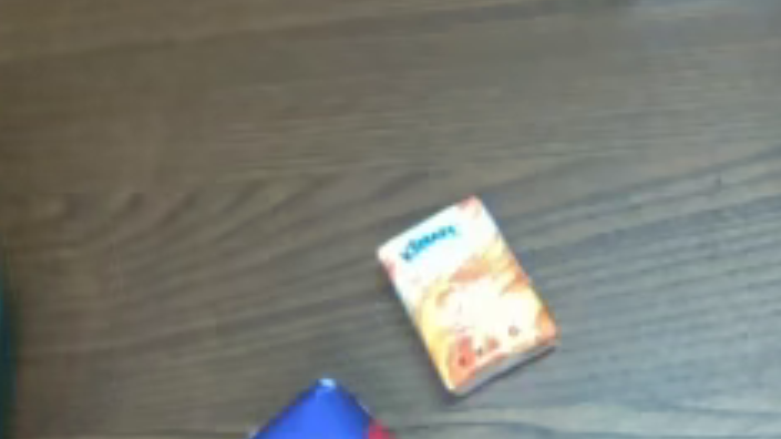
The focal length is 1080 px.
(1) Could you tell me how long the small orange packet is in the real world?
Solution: 7.6 centimetres
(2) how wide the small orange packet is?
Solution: 5.1 centimetres
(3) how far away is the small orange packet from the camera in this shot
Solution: 47.5 centimetres
